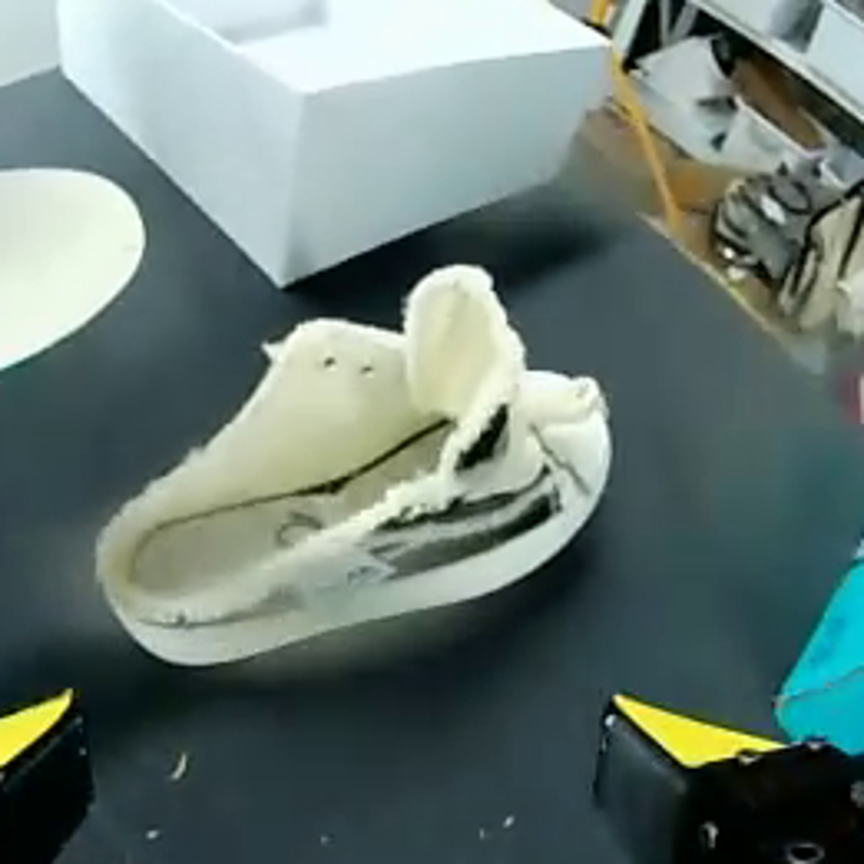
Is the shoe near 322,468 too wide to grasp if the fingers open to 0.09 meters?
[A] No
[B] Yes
B

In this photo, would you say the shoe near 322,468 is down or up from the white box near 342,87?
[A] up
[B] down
B

